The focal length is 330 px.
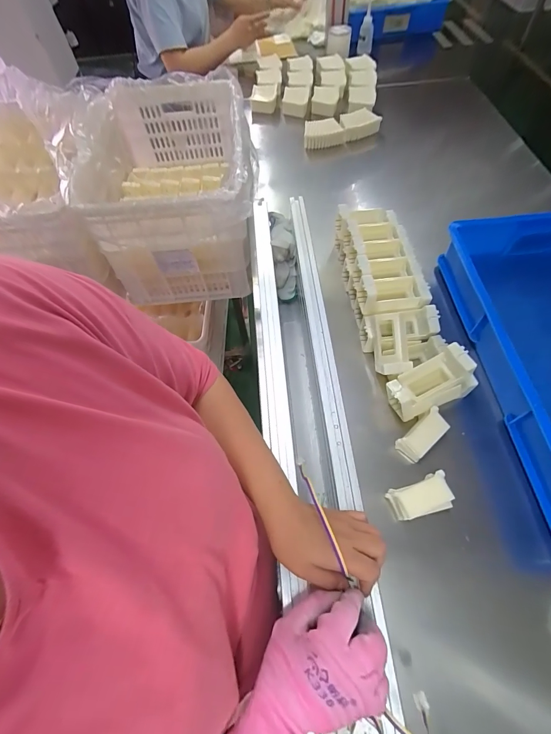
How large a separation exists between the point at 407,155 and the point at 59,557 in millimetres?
1434

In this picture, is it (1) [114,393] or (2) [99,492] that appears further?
(1) [114,393]

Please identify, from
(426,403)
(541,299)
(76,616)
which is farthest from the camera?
(541,299)

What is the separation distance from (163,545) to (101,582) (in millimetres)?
41

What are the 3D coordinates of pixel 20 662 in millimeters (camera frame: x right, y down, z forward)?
(-116, 134, 151)

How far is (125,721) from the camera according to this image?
0.171 meters

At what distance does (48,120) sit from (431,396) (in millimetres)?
1128

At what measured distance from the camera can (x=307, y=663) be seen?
26.3 cm

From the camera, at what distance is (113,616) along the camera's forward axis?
186mm

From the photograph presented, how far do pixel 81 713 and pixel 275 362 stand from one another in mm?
394

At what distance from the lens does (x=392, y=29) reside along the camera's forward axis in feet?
5.127

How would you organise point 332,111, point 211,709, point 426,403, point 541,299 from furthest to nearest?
point 332,111, point 541,299, point 426,403, point 211,709

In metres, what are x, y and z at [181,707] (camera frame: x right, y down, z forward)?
(-0.055, 0.200, 0.195)

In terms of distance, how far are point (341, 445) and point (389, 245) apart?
442 millimetres

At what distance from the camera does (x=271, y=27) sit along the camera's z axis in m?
1.677

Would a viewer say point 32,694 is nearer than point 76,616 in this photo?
Yes

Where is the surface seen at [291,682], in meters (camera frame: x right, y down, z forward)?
(0.013, 0.255, 0.268)

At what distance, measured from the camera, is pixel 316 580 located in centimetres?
32.5

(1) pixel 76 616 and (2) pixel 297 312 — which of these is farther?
(2) pixel 297 312

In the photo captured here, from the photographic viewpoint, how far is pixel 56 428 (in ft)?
0.593

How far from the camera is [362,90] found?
3.697ft

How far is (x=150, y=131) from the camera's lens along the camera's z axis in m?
1.028
